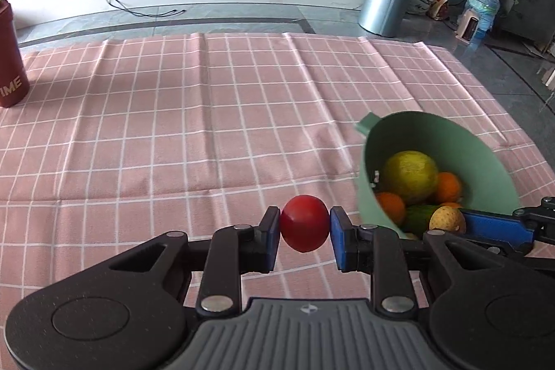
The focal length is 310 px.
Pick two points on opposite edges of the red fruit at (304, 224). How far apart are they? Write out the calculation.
Physical size ~ 2.8 cm
Opposite edges: (304, 195), (304, 252)
Apparent size = 252 - 195 = 57 px
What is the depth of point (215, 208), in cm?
29.6
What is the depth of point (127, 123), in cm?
34.1
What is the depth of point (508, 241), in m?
0.141
